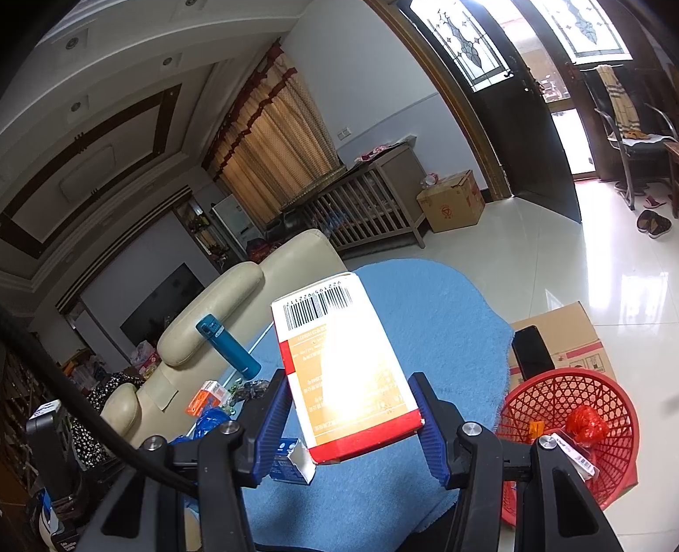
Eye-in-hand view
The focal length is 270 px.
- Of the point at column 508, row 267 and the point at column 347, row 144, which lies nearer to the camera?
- The point at column 508, row 267
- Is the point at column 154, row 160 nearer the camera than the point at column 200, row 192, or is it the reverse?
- The point at column 154, row 160
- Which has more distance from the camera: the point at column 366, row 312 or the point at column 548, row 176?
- The point at column 548, row 176
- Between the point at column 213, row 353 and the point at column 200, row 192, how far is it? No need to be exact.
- 15 ft
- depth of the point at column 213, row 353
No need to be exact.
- 3 ft
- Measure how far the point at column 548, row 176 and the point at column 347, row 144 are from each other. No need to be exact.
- 7 ft
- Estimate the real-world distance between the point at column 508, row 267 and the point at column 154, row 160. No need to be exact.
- 16 ft
